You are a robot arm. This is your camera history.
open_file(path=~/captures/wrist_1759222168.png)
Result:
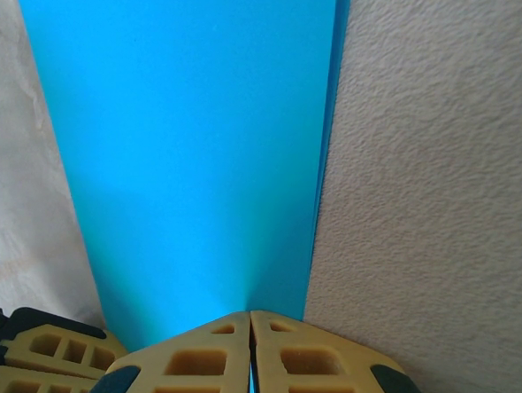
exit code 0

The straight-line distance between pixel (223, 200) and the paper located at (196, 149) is 14 mm.
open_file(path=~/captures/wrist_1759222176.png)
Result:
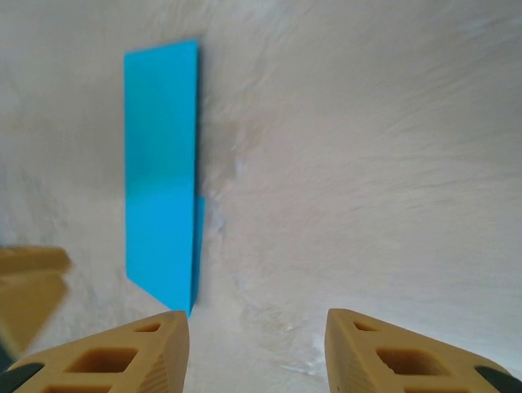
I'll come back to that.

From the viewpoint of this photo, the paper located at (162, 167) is 271 mm away.
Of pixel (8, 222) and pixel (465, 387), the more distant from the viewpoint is pixel (8, 222).
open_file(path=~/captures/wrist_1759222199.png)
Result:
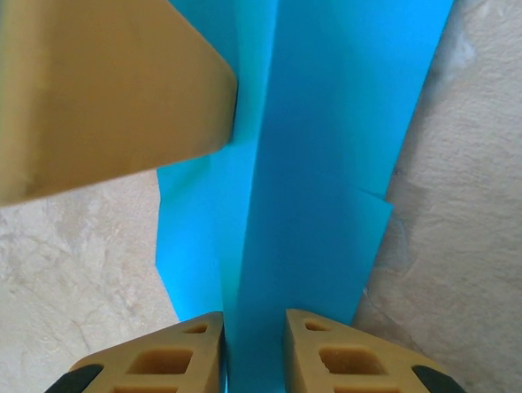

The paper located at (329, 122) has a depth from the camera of 77 mm.
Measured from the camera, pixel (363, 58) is 74 mm away.
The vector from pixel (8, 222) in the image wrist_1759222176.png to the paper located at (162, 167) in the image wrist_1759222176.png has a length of 438 mm.
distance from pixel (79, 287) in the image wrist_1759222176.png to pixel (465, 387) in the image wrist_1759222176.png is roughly 433 mm
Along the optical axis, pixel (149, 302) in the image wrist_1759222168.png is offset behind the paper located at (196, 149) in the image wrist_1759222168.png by 43 mm.
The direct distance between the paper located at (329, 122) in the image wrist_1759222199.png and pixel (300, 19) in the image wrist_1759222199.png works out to 22 mm.
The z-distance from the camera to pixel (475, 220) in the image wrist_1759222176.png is 144 mm.
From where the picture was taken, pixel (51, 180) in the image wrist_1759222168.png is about 145 mm away.
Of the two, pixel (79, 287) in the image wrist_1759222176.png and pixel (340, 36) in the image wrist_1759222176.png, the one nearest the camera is pixel (340, 36) in the image wrist_1759222176.png.
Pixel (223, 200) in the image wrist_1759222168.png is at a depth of 82 mm.
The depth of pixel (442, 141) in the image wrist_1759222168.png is 50 mm.
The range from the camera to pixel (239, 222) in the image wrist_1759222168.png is 81 mm.
